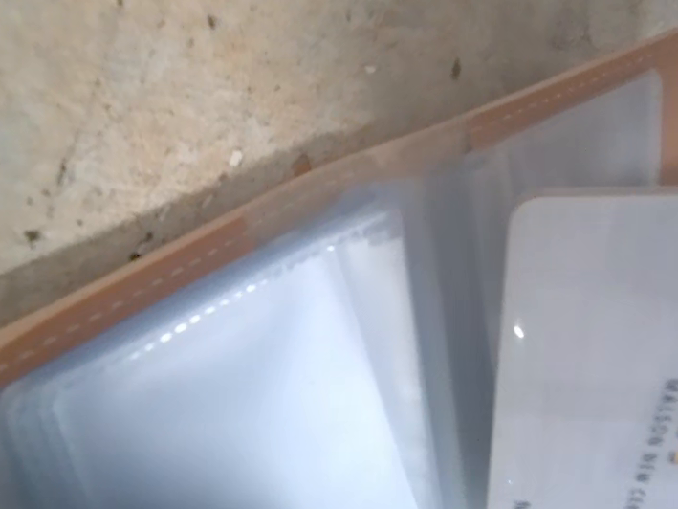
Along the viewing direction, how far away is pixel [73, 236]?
Around 79 mm.

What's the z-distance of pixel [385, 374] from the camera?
Around 115 mm.

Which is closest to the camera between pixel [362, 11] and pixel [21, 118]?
Pixel [21, 118].

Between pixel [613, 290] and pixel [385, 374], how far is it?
Around 40 mm.

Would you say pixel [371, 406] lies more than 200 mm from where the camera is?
Nope.

